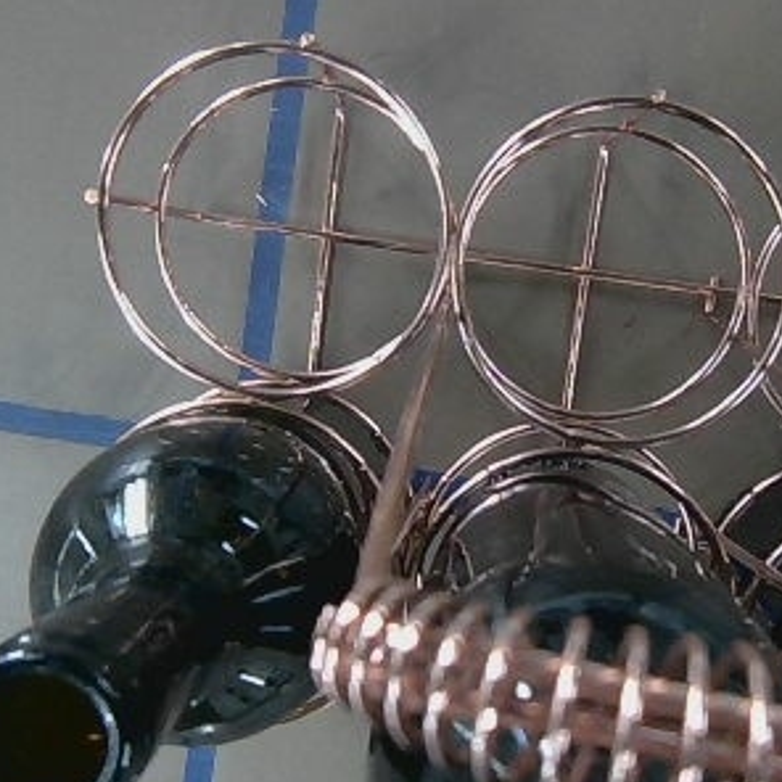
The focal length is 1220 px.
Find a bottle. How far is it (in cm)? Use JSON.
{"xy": [191, 556], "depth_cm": 22.9}
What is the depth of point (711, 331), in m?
0.41
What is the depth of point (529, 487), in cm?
30.2
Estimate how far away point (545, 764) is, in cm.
10.4
